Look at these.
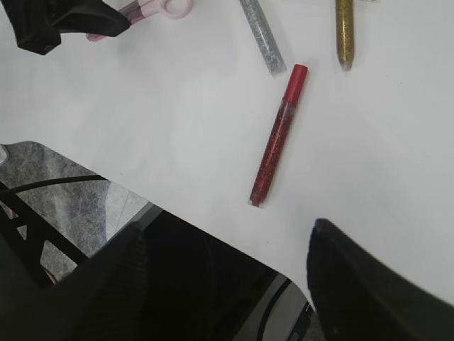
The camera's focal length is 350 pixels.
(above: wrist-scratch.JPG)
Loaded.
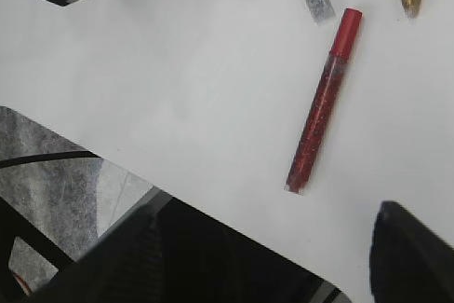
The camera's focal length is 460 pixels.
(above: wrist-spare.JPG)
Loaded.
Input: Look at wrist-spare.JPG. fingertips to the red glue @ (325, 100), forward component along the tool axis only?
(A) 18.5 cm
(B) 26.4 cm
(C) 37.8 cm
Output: A
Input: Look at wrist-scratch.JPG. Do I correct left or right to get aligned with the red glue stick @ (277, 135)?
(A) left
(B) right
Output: B
